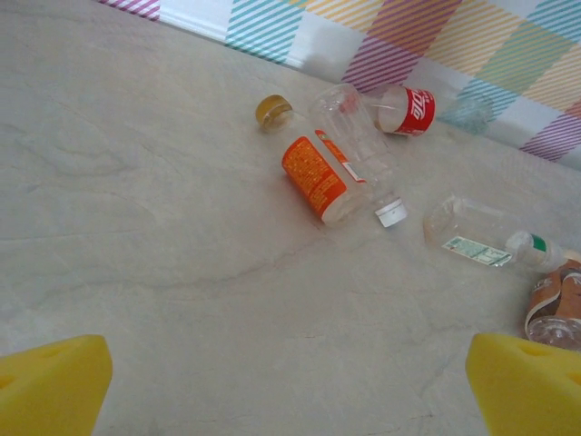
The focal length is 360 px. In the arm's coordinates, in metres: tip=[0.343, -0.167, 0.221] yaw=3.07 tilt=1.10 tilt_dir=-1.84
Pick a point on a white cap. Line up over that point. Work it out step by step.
White cap: pixel (391, 213)
Where the gripper would land: (183, 424)
Error right in the image: about 0.185 m
Error up in the image: about 0.202 m
Image right, in the arm's axes = (cos(yaw), sin(yaw)) = (cos(3.07), sin(3.07)) = (-0.997, 0.072)
Image up, in the arm's axes = (-sin(yaw), cos(yaw)) = (-0.072, -0.997)
Move = error right * image right + error up * image up = 0.185 * (-0.997, 0.072) + 0.202 * (-0.072, -0.997) = (-0.199, -0.188) m
Target = tip + move = (0.343, -0.167) + (-0.199, -0.188) = (0.144, -0.355) m
Length of the move = sqrt((-0.199)^2 + (-0.188)^2) = 0.274 m
Lined up before the move (within 0.02 m)? 0.274 >= 0.02, so no
